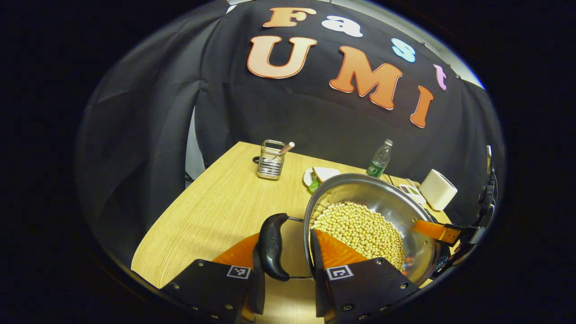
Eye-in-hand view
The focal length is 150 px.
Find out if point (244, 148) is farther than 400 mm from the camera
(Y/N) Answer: Y
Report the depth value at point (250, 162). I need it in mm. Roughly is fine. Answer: 496 mm
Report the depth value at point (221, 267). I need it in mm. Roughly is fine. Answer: 59 mm
